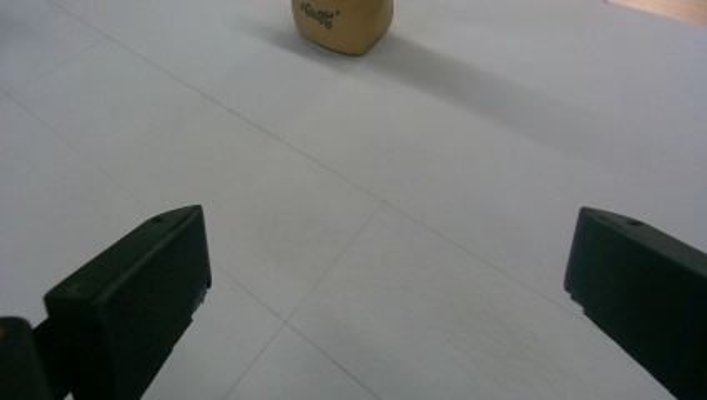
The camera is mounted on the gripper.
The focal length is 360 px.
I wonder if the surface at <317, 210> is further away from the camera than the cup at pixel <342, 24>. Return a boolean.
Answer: false
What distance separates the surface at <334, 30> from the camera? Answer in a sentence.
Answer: The surface at <334, 30> is at a depth of 28.2 cm.
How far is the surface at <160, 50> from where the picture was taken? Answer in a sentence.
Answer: The estimated depth of the surface at <160, 50> from the camera is 31.7 cm.
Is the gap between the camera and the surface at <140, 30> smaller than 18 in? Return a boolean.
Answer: true
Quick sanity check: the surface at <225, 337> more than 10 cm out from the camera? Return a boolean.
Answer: true
